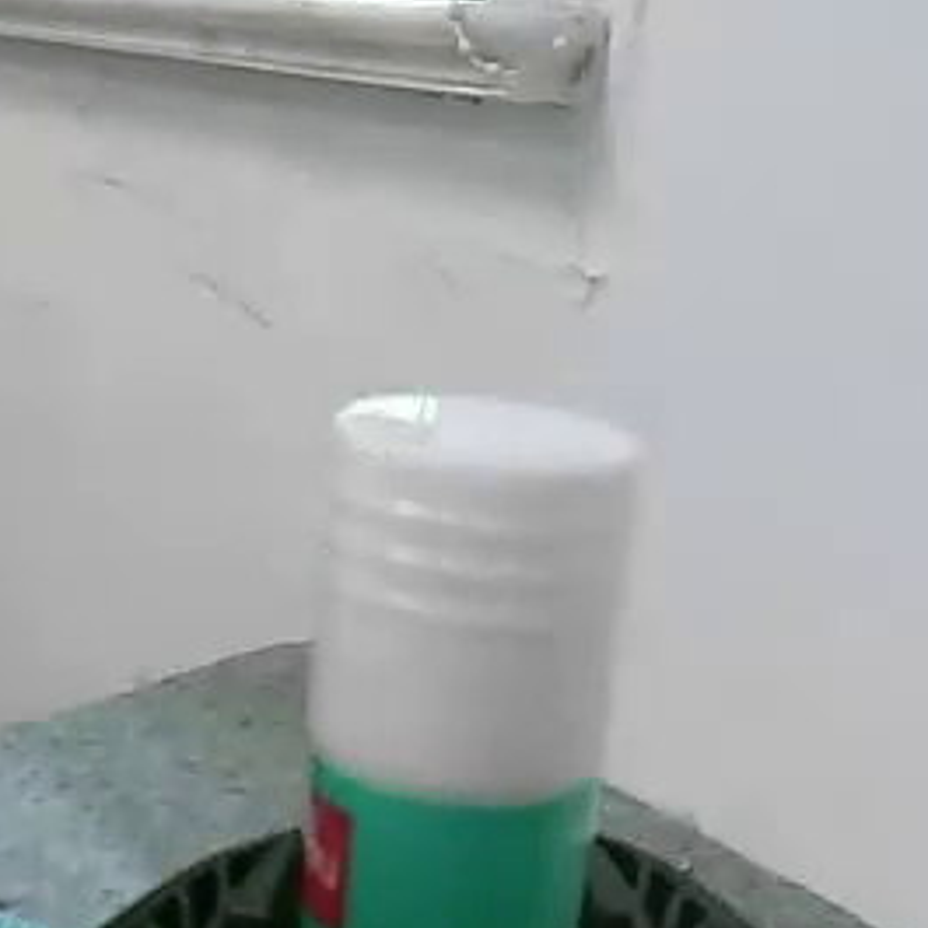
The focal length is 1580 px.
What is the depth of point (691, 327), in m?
0.526
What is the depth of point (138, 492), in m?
0.839
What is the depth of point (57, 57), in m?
0.815
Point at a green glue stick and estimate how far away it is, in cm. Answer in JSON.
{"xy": [464, 593], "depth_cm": 10.4}
